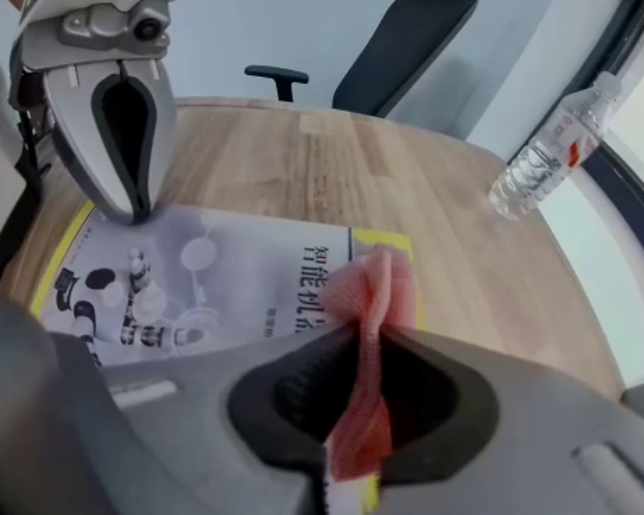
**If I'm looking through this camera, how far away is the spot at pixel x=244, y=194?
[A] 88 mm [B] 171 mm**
B

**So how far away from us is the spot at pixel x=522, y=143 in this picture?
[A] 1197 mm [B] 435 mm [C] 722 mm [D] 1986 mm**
B

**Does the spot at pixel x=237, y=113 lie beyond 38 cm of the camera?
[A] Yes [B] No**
B

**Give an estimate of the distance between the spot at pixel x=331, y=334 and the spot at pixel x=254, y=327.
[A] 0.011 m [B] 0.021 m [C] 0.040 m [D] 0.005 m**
C

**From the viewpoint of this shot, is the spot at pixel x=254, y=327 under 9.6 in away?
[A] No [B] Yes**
B

